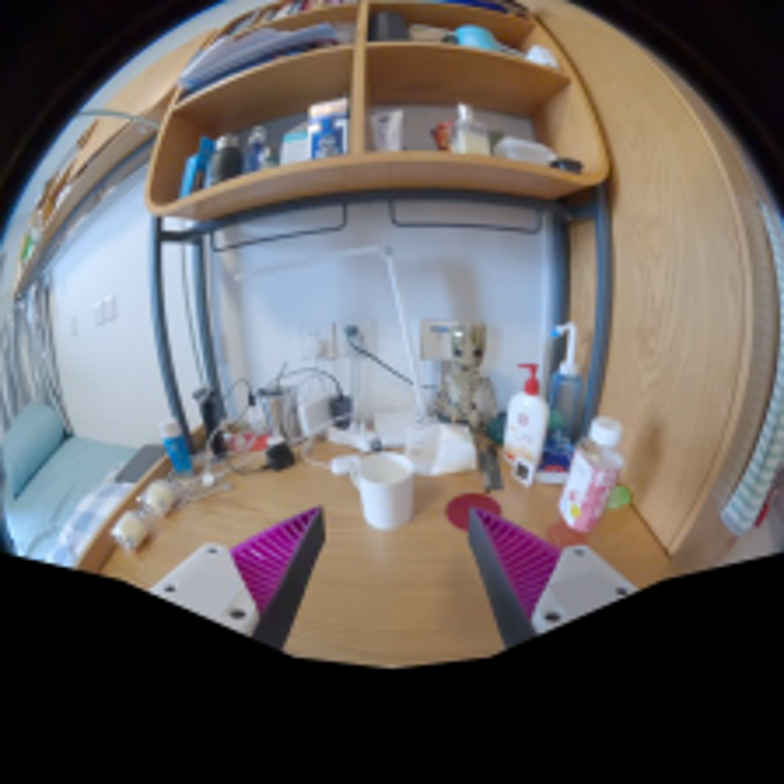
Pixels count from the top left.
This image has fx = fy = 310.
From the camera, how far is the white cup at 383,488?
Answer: 14.8in
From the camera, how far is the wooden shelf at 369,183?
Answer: 16.7in
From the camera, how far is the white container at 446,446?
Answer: 20.6in
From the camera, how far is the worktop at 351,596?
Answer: 11.8in
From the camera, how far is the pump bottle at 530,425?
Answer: 18.9in
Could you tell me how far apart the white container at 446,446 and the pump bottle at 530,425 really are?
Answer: 5.9in
